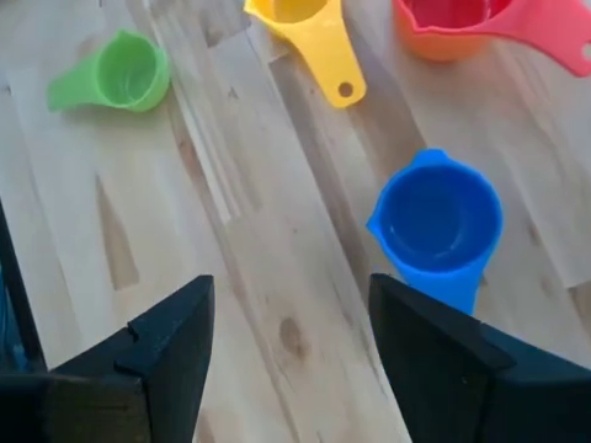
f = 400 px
Query: If the blue cup at (x=436, y=222) were pushed sideways until it fit snugly against the green cup at (x=118, y=79), which way would it travel in the photo, right or left?
Result: left
Query: Which direction, right or left as seen by the camera, moves the green cup at (x=118, y=79) horizontally farther from the blue cup at (x=436, y=222)?
Result: left
Query: In standard image coordinates, where y grows downward, which of the blue cup at (x=436, y=222) or the green cup at (x=118, y=79) has the smaller y value?
Result: the green cup
